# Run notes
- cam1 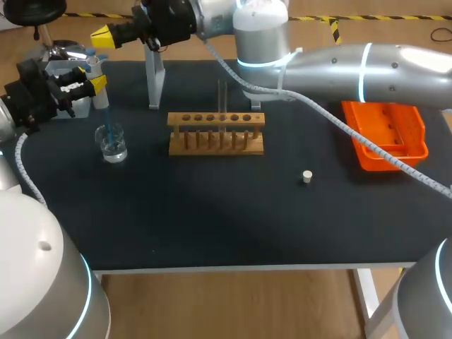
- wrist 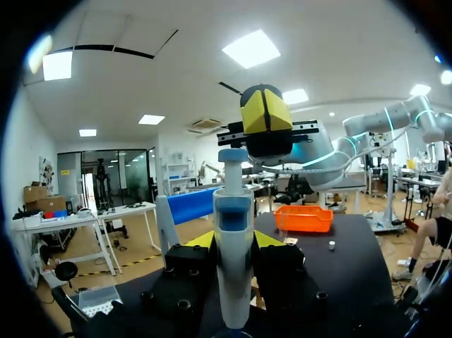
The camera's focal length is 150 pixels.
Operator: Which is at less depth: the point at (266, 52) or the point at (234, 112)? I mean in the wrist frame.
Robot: the point at (266, 52)
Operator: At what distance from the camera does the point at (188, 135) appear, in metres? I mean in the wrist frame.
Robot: ~5.45 m
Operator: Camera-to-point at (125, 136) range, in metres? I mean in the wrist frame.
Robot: ~4.13 m
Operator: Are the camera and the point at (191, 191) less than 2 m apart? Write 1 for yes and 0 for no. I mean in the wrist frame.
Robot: 0
